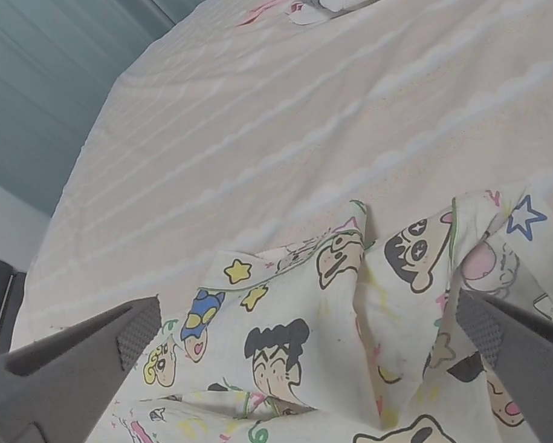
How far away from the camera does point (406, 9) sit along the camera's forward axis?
0.944 feet

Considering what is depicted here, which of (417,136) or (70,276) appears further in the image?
(70,276)

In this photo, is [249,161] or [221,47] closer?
[249,161]

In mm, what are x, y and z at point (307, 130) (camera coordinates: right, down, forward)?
(32, -91, 305)

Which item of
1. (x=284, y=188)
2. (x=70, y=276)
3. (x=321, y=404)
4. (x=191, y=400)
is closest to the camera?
(x=321, y=404)

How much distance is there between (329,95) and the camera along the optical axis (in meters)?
0.306

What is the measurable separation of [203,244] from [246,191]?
2.76 inches

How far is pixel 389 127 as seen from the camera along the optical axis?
0.240 metres

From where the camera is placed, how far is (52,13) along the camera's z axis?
1.088 meters

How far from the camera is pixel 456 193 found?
0.187m

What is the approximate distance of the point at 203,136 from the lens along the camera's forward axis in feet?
1.420

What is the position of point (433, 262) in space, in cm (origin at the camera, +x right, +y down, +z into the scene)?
(7.5, 2.2, 14.3)

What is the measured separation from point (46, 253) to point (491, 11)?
0.931 meters

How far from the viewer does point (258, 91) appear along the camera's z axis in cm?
39.9

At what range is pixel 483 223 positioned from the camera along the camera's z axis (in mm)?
142

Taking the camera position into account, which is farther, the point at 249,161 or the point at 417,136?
the point at 249,161

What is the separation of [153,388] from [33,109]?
1906 millimetres

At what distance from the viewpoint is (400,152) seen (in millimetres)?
225

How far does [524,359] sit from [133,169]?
591 millimetres

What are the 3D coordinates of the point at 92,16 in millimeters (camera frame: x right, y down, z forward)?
(-904, -905, 1149)

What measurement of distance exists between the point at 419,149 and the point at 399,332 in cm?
13.8

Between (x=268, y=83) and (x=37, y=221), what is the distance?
2287 mm

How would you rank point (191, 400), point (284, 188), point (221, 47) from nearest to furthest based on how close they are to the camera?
point (191, 400), point (284, 188), point (221, 47)
